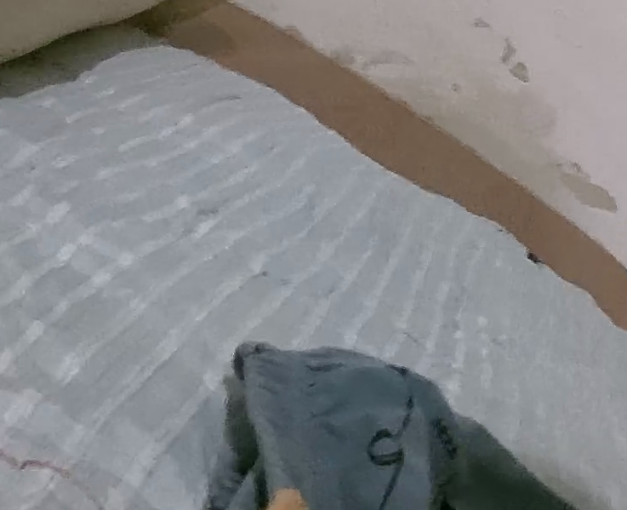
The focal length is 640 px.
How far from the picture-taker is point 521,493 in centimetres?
20.2

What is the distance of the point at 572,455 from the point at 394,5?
1.184m

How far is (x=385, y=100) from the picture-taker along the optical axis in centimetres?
119.2

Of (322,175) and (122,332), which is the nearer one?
(122,332)

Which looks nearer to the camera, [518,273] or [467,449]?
[467,449]

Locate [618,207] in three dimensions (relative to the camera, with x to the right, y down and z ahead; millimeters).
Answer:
(657, -131, 1264)

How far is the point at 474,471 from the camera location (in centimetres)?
19.6

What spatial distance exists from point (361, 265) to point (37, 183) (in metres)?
0.185

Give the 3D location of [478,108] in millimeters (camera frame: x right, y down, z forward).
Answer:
(346, -326, 1305)

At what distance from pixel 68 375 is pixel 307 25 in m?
1.302

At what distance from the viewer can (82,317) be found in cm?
20.4

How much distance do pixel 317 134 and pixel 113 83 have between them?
18.4 cm

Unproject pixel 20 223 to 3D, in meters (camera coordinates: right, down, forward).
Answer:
(-0.116, -0.017, 0.233)

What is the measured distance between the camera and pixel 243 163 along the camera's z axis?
1.302 feet

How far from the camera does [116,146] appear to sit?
1.094 feet

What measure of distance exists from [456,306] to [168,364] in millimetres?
227

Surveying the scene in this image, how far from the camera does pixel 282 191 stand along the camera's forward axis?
0.390 meters

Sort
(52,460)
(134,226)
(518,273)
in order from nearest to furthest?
(52,460), (134,226), (518,273)

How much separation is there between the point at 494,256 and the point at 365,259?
18.1cm

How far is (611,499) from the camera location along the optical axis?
287mm

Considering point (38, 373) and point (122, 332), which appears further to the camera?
point (122, 332)

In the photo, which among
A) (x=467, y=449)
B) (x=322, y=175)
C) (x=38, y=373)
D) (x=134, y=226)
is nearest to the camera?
(x=38, y=373)

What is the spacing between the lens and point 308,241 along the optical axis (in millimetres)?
350
